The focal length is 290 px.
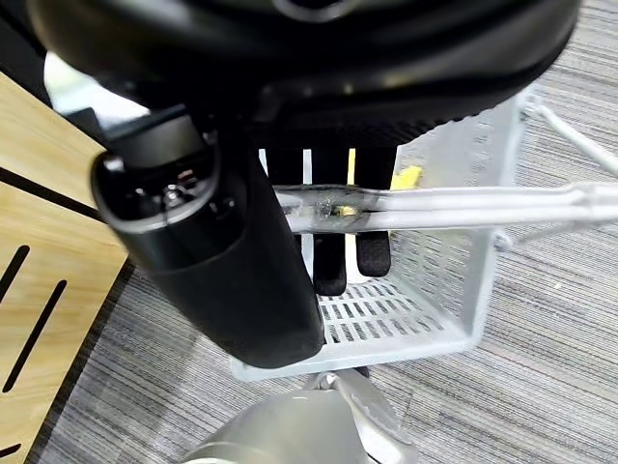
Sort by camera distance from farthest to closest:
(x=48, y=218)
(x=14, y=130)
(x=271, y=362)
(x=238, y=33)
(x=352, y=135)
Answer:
(x=48, y=218), (x=14, y=130), (x=271, y=362), (x=352, y=135), (x=238, y=33)

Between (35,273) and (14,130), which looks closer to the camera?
(14,130)

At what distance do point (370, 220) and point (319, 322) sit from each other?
0.144 feet

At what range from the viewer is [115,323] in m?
0.66

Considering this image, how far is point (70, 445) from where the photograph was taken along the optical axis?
612mm

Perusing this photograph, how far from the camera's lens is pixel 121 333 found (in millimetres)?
653

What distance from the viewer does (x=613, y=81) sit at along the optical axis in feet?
2.07

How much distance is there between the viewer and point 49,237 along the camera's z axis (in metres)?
0.44

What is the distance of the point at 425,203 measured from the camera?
0.12 m

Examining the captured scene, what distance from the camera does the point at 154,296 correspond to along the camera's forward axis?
663mm

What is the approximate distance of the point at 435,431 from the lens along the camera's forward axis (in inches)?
20.92

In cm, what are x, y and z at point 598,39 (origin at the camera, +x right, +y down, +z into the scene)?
(67.3, -46.8, 65.8)

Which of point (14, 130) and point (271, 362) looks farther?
point (14, 130)

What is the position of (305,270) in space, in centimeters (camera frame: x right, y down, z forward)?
(-0.1, 0.8, 8.1)

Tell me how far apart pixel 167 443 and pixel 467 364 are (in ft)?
2.00

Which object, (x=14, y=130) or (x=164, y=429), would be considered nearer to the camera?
(x=14, y=130)

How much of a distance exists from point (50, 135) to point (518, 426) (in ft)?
2.86

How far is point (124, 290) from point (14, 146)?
39.5 centimetres

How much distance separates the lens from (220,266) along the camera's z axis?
5.8cm

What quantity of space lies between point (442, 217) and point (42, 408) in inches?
29.65

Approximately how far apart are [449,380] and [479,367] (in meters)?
0.06

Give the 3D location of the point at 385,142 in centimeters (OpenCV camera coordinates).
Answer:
(2.1, -2.7, 8.1)

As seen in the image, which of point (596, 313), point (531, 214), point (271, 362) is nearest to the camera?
point (271, 362)
